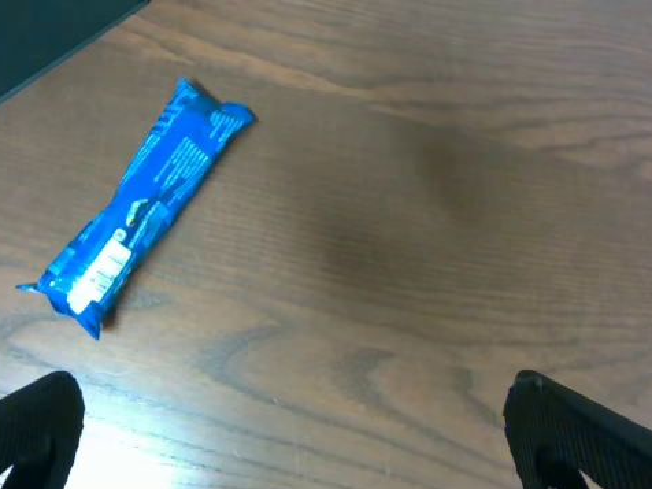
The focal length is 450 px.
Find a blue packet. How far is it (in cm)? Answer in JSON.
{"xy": [82, 280], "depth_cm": 26.6}
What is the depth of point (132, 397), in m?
0.287
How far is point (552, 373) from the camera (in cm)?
31.5
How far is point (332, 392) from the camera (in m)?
0.299
